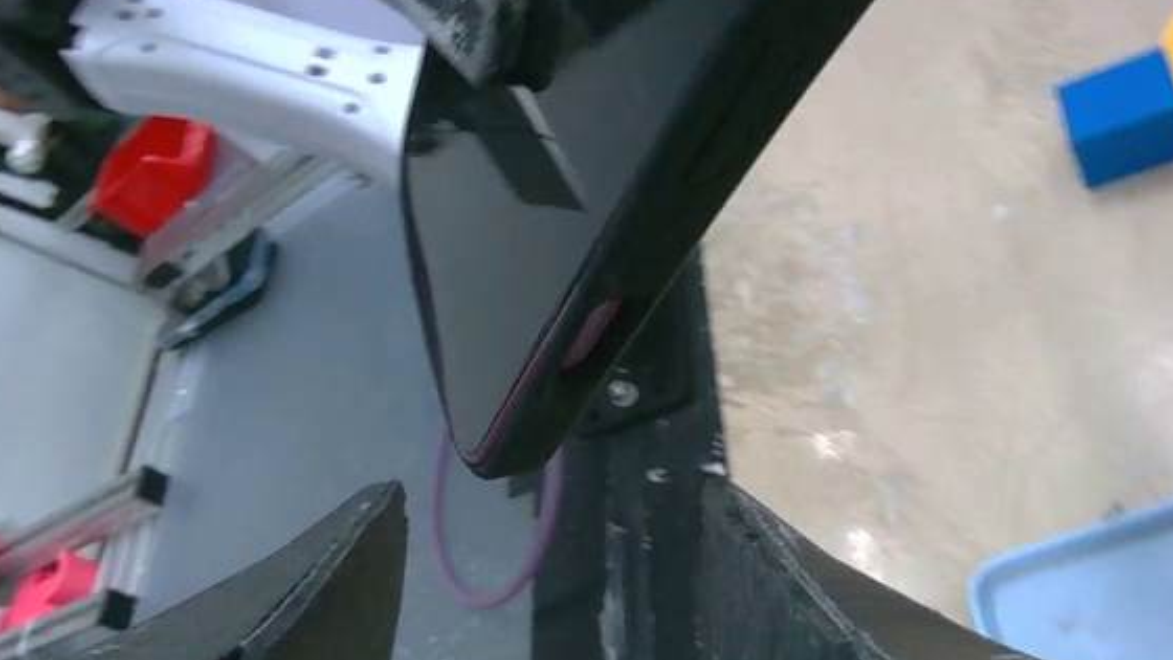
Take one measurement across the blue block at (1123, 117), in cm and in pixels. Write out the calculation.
Actual size ~ 4.2 cm
Edge pixels: (1106, 68), (1143, 170)
Apparent size = sqrt((1143 - 1106)**2 + (170 - 68)**2) = 109 px
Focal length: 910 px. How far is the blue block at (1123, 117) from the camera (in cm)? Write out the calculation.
Depth = focal length * actual size / apparent size = 910 * 4.2 / 109 = 35.1 cm
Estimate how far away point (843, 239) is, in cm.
43.8
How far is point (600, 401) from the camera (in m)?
0.48
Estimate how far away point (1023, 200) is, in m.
0.39
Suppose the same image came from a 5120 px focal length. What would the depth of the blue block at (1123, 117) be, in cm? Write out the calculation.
Depth = focal length * actual size / apparent size = 5120 * 4.2 / 109 = 197.3 cm
